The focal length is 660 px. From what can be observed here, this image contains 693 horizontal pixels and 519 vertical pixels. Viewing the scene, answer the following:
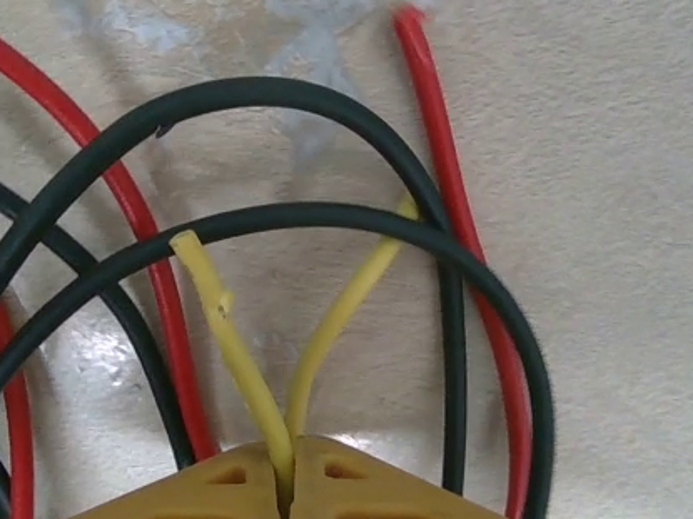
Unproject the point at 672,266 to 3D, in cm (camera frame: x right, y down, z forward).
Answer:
(4.6, 0.1, 9.9)

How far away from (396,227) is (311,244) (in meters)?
0.013

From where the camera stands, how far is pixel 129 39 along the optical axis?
83 mm

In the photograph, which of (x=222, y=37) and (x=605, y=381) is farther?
(x=605, y=381)

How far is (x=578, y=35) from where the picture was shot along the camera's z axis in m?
0.087

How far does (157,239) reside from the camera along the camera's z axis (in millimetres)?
82

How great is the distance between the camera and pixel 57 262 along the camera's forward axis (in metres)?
0.091

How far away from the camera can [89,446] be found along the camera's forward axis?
0.333 feet

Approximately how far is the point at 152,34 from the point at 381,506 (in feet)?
0.211

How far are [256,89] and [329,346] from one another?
0.129ft

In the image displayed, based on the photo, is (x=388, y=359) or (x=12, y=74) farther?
(x=388, y=359)

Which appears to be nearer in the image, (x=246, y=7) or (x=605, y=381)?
(x=246, y=7)

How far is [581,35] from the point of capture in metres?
0.087

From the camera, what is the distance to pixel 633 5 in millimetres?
86

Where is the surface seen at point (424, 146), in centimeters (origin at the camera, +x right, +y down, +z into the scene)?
(1.1, -1.6, 9.0)

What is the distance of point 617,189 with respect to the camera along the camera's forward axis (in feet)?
0.309

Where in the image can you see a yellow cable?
(226, 332)
